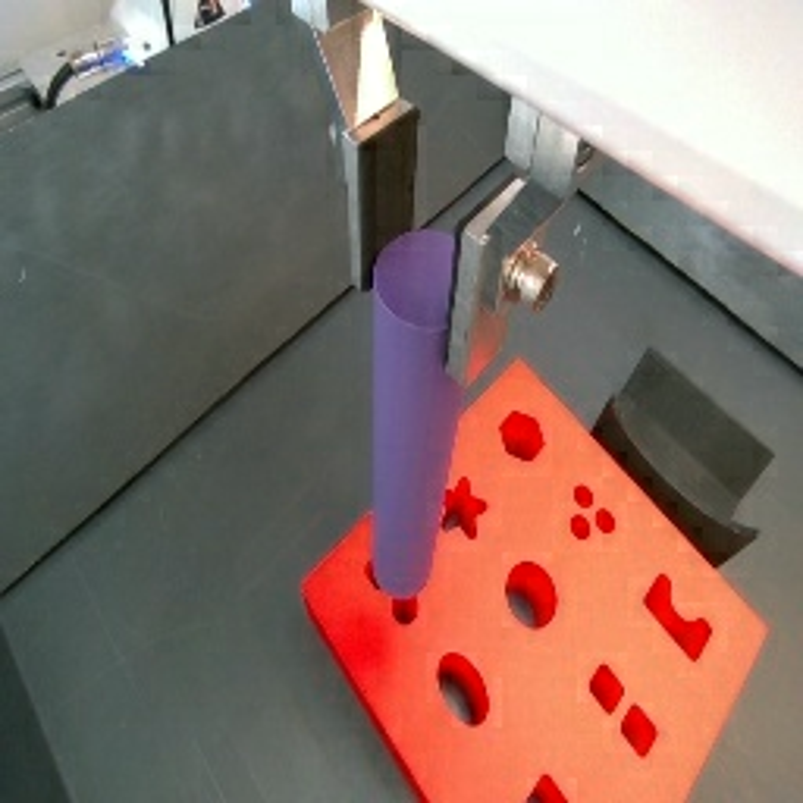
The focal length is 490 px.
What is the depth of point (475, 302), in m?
0.128
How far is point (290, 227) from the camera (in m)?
0.453
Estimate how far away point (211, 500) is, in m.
0.406
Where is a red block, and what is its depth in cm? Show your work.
Position in the image: (672, 675)
Edge pixels: (401, 762), (667, 518)
Size in the image = sqrt((667 - 401)^2 + (762 - 518)^2) = 361 px
Physical size: about 23.3 cm
Distance from the camera = focal length * physical size / size in the image = 490 * 23.3 / 361 = 31.6 cm
